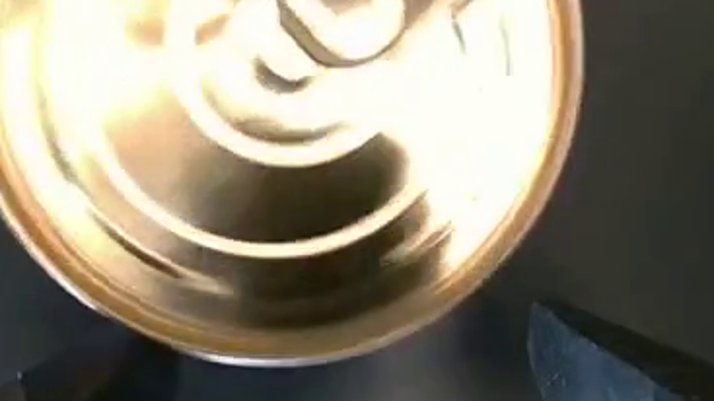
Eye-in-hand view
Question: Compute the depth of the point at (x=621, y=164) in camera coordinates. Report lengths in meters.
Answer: 0.142

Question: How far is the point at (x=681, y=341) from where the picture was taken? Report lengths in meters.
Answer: 0.143

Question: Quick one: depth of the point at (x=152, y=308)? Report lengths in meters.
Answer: 0.088

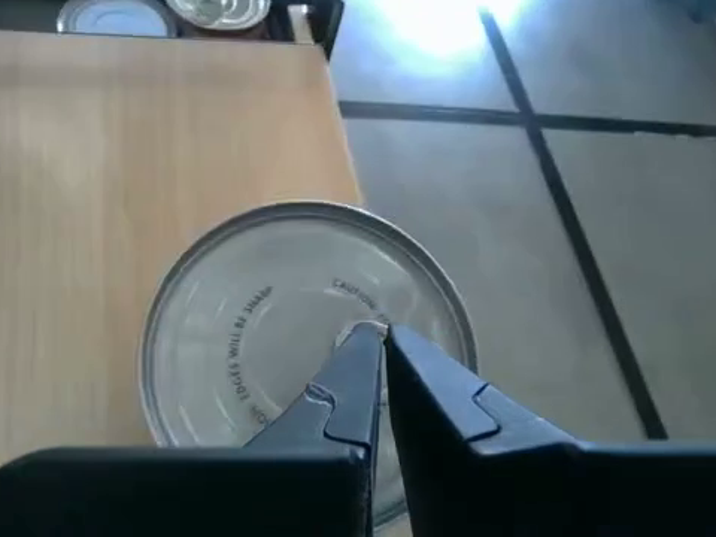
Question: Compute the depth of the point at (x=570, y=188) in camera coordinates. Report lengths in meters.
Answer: 1.684

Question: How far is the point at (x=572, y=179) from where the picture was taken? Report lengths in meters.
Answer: 1.708

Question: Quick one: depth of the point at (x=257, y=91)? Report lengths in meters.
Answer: 0.234

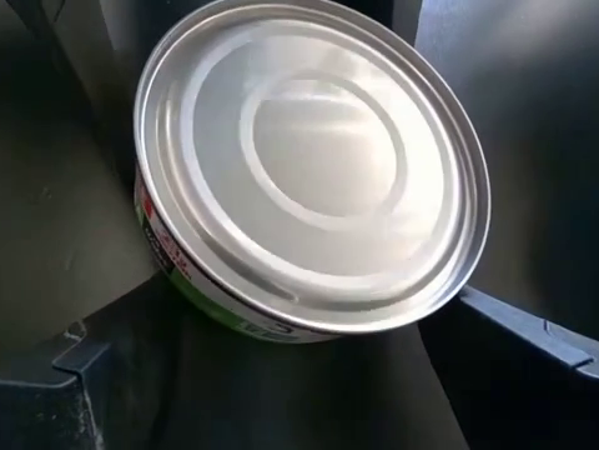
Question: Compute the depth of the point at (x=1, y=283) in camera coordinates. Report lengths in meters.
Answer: 0.097

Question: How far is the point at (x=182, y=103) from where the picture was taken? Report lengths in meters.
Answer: 0.085

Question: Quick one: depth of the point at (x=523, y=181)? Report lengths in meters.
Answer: 0.155

